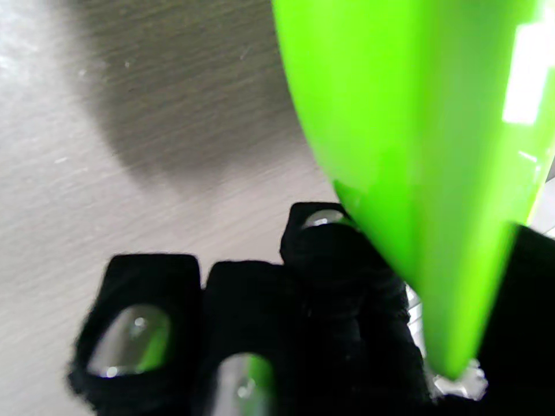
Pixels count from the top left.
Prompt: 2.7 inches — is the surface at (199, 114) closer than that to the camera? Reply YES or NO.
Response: NO

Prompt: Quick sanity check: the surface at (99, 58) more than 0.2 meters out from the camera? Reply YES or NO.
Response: NO

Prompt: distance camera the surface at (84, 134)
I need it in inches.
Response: About 4.2 inches

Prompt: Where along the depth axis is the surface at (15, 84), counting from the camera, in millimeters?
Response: About 88 millimeters

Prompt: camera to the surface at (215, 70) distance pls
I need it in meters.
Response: About 0.113 meters

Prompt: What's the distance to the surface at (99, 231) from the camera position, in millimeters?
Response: About 138 millimeters

